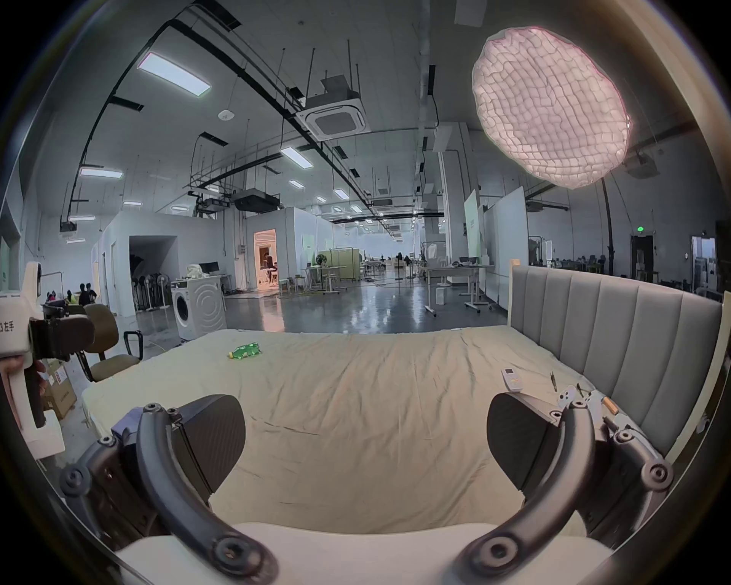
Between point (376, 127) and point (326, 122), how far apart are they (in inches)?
146.11

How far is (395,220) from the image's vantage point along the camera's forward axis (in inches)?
297.78

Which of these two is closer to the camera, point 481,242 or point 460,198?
point 481,242

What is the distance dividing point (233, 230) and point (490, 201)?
939.0 centimetres

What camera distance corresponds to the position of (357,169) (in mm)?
7773

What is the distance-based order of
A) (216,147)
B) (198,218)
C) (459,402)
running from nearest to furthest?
(459,402), (216,147), (198,218)

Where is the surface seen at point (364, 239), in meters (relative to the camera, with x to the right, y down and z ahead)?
(-0.057, -1.944, 7.725)

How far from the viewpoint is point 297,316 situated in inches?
150.69

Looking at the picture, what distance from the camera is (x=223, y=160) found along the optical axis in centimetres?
563.5

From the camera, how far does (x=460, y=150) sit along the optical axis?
5.237 metres

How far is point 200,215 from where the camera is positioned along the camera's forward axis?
6130 millimetres

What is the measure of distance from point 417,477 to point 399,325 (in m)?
2.663

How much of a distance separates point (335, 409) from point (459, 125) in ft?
25.606

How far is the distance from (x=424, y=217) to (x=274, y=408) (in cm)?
782.4

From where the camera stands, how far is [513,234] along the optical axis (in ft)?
8.320

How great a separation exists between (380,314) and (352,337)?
2.501 metres

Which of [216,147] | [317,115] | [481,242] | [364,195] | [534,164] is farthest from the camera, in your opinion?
[364,195]

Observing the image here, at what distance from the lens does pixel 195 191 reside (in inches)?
196.09

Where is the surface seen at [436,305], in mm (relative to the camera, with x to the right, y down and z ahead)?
(1306, 233, 3872)

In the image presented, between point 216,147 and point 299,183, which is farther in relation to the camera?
point 299,183

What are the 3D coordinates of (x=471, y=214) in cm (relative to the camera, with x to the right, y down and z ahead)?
(214.6, -159.7, 388.5)

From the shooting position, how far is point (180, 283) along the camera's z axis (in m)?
2.150

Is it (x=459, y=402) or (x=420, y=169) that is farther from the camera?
(x=420, y=169)
